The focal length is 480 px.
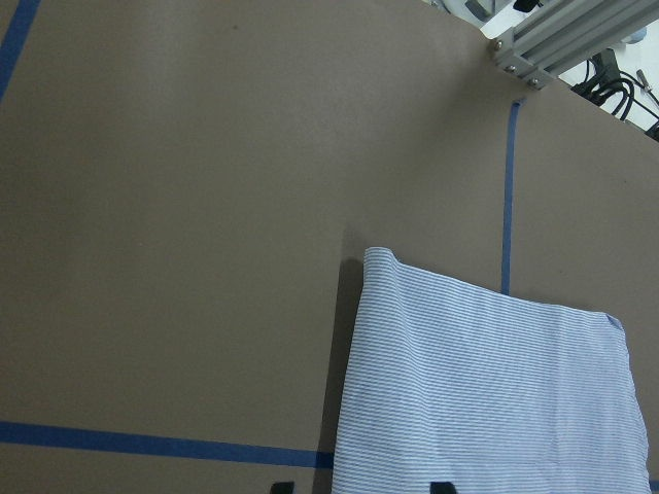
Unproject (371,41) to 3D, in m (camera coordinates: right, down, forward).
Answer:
(0.035, -0.176, 0.405)

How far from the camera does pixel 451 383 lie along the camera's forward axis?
36.3cm

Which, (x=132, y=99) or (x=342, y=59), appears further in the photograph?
(x=342, y=59)

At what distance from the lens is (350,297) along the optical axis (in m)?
0.348

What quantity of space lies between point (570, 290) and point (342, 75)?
0.974ft

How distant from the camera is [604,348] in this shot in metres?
0.461

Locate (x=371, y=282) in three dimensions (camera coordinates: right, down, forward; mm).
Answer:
(30, 24, 348)

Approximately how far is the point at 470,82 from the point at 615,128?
0.751ft

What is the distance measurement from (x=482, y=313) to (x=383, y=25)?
262 millimetres

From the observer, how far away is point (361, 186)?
37.1 centimetres

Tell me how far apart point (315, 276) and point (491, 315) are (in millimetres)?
165

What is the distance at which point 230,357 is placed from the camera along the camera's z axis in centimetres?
29.7

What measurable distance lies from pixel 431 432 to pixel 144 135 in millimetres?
279

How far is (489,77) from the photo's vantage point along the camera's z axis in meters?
0.468

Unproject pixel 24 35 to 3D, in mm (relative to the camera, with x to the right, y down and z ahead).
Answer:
(-179, -125, 278)

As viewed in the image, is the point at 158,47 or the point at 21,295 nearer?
the point at 21,295

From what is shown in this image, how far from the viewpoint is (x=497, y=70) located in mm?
476

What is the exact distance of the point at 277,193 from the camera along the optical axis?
13.20 inches

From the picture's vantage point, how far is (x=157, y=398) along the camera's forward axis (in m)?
0.273

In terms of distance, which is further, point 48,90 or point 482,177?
point 482,177

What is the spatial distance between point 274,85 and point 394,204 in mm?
129

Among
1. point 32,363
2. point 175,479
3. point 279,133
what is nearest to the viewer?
point 32,363

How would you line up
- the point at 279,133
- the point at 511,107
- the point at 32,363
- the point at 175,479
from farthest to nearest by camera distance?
the point at 511,107
the point at 279,133
the point at 175,479
the point at 32,363
